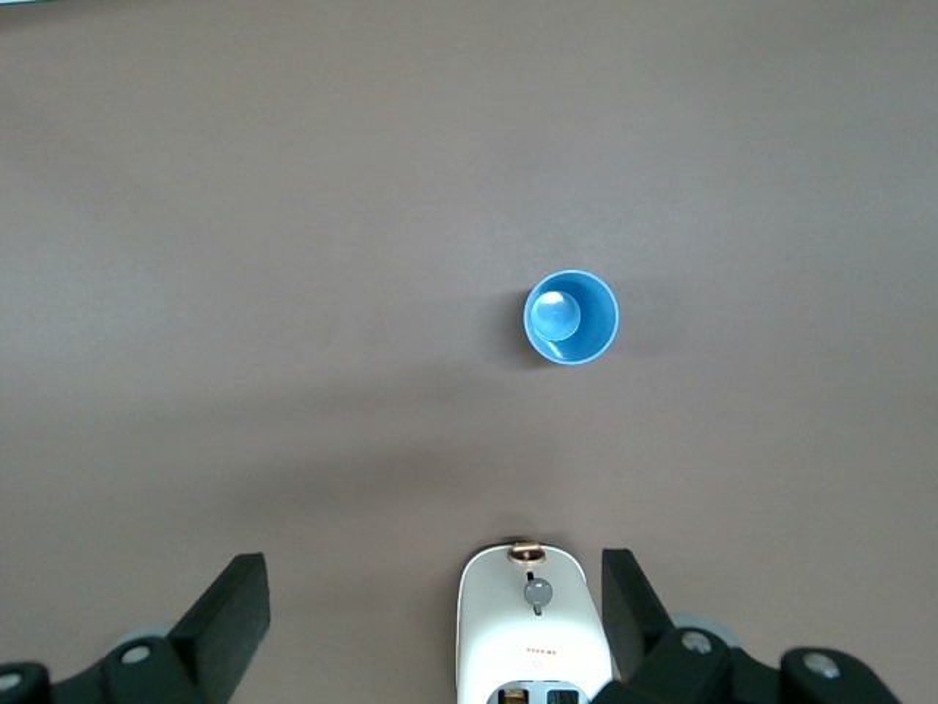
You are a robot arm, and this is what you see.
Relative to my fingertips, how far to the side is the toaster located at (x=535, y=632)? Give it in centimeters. Right by 6.6 centimetres
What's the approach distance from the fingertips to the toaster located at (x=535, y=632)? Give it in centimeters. 28.1 centimetres
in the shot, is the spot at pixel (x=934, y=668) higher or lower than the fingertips Lower
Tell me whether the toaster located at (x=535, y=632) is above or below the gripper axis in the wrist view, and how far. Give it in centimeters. Down by 20.5 centimetres
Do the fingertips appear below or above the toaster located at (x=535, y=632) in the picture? Above
